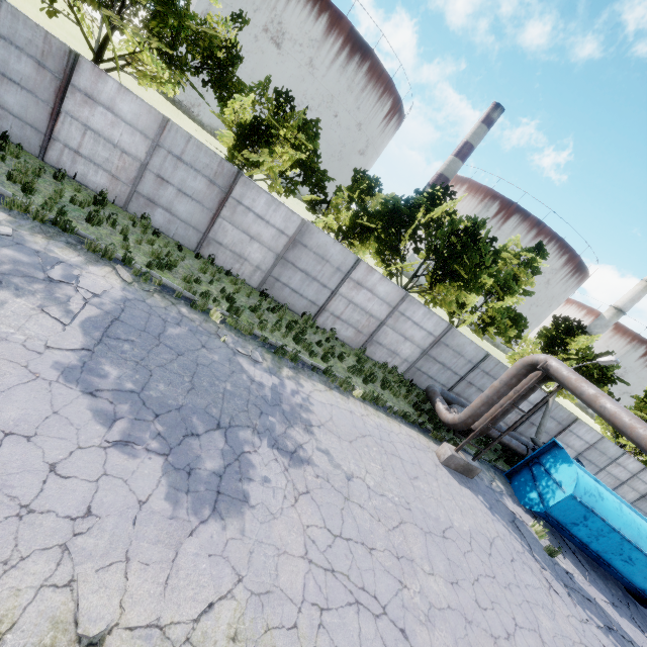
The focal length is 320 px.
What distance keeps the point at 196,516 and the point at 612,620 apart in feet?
46.8

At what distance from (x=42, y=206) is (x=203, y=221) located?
16.2 feet

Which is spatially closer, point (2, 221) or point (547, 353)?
point (2, 221)

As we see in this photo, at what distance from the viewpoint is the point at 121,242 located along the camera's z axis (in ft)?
33.9

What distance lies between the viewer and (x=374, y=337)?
15859 mm

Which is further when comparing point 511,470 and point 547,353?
point 547,353

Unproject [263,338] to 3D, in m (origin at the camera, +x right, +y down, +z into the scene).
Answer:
(-2.00, 0.49, 10.76)

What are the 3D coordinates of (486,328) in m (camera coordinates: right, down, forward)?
(11.67, 0.33, 23.12)

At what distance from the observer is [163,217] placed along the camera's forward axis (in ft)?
41.2

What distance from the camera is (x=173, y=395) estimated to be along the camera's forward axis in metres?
6.72

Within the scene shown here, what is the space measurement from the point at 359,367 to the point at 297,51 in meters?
69.5

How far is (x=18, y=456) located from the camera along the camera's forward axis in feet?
14.1

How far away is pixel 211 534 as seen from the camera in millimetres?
5027

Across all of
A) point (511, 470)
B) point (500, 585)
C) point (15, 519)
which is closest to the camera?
point (15, 519)

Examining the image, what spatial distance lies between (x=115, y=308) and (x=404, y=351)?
12.7m

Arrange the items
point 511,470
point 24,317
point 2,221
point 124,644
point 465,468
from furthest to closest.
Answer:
point 511,470, point 465,468, point 2,221, point 24,317, point 124,644

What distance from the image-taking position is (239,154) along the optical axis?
615 inches

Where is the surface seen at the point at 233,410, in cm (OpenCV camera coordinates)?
(-208, 201, 744)

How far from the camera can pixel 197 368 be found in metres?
7.84

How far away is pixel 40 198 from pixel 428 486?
1448 cm

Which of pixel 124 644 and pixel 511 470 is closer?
pixel 124 644

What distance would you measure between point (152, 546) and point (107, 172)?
40.9ft

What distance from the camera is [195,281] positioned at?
11.2 m
